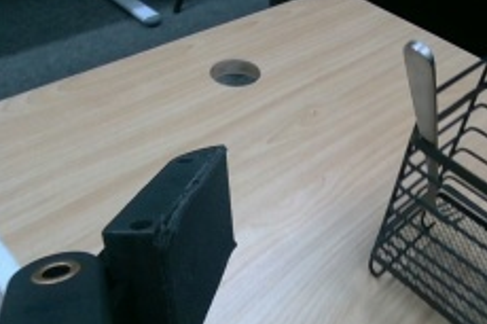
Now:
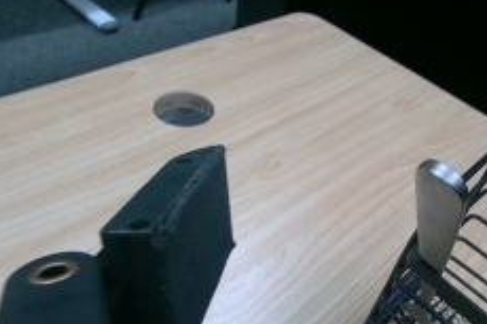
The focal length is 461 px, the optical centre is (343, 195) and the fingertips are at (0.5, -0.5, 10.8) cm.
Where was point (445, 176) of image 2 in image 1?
[421, 49]
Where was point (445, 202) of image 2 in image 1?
[423, 69]
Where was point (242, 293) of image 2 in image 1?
[291, 208]
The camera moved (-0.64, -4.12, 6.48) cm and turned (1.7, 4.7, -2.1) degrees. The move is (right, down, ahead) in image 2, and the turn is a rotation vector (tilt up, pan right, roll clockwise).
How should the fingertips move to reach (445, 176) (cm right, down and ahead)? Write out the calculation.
In image 1: (421, 49)
Lens distortion: small
Corrected for the turn = (421, 49) rotated by (-1.7, -4.7, 2.1) degrees = (387, 68)
Shift in y = 68 - 176 = -108 px
Pixels from centre = 68 - 195 = -127 px
Depth = (focal length * move down - pixels from centre * move ahead) / shift = (461 * (-4.12) - (-127) * 6.48) / (-108) = (-1899.32 - (-822.96)) / (-108) = -1076.36 / (-108) = 10.0 cm
Right of the camera = (x - centre x) * depth / focal length = (445 - 343) * 10.0 / 461 = 2.2 cm
Down from the camera = (y - centre y) * depth / focal length = (176 - 195) * 10.0 / 461 = -0.4 cm
Offset = (right, down, depth) - fingertips = (2.2, -0.4, 10.0) - (0.5, -0.5, 10.8) = (1.7, 0.1, -0.8) cm
Between the fingers? yes
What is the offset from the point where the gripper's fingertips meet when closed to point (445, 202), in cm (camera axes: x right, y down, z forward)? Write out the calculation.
In image 1: (423, 69)
Lens distortion: small
Corrected for the turn = (423, 69) rotated by (-1.7, -4.7, 2.1) degrees = (388, 87)
Shift in y = 87 - 202 = -115 px
Pixels from centre = 87 - 195 = -108 px
Depth = (focal length * move down - pixels from centre * move ahead) / shift = (461 * (-4.12) - (-108) * 6.48) / (-115) = (-1899.32 - (-699.84)) / (-115) = -1199.48 / (-115) = 10.4 cm
Right of the camera = (x - centre x) * depth / focal length = (445 - 343) * 10.4 / 461 = 2.3 cm
Down from the camera = (y - centre y) * depth / focal length = (202 - 195) * 10.4 / 461 = 0.2 cm
Offset = (right, down, depth) - fingertips = (2.3, 0.2, 10.4) - (0.5, -0.5, 10.8) = (1.8, 0.7, -0.4) cm
Between the fingers? yes
